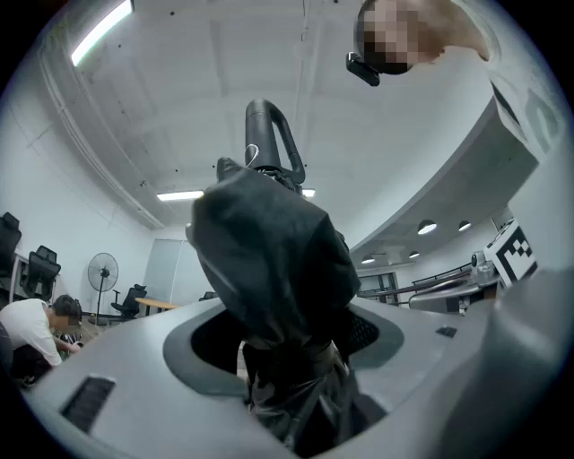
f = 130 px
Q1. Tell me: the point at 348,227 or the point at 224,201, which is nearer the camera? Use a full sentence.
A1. Between the point at 348,227 and the point at 224,201, the one closer to the camera is the point at 224,201.

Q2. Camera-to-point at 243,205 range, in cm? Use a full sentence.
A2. Along the camera's viewing axis, the point at 243,205 is 6.6 cm out.

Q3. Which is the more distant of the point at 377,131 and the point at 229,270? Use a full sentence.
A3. Of the point at 377,131 and the point at 229,270, the one with the larger depth is the point at 377,131.

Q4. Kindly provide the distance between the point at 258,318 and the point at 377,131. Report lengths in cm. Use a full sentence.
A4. The real-world distance between the point at 258,318 and the point at 377,131 is approximately 354.7 cm.

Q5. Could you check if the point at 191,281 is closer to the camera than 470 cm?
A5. yes

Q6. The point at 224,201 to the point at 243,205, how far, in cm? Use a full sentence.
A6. From the point at 224,201 to the point at 243,205 it is 1.0 cm.

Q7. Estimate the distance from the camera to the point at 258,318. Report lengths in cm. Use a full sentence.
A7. By my estimate, the point at 258,318 is 7.0 cm from the camera.

